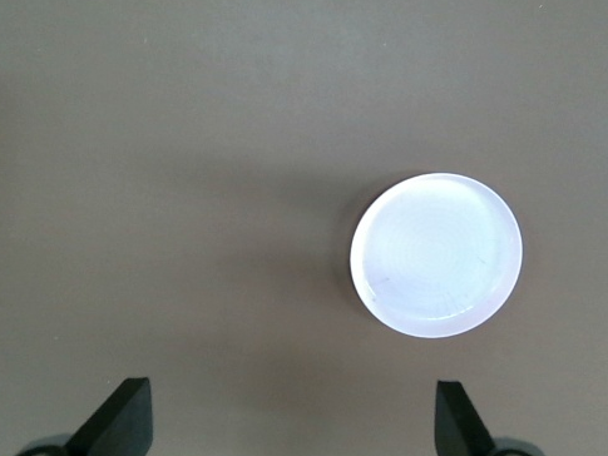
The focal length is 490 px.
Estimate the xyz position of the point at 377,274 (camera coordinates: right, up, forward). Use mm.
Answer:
(81, -51, 529)

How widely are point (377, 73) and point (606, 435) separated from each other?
519 millimetres

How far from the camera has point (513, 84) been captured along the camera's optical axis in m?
0.484

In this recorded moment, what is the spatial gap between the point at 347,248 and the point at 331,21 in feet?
0.776

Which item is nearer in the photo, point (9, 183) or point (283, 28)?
point (283, 28)

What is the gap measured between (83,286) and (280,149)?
271 millimetres

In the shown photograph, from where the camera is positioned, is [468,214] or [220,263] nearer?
[468,214]

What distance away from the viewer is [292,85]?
19.46 inches

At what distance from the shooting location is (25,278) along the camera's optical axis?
0.559 meters

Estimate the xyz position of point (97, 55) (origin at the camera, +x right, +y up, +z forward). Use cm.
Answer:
(-20.9, 17.5, 49.5)

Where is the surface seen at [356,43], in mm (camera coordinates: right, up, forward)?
(53, 186, 481)

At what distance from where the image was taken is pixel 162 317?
56.4cm

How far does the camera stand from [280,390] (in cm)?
58.1

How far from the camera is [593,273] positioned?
0.530 meters

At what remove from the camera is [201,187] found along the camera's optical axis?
20.65 inches

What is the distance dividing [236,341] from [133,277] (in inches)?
5.36

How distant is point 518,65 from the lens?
479mm

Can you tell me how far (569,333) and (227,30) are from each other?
0.506 m

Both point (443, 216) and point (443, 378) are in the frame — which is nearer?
point (443, 216)

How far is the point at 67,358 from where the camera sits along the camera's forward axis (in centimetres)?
58.1

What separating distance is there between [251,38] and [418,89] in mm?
177
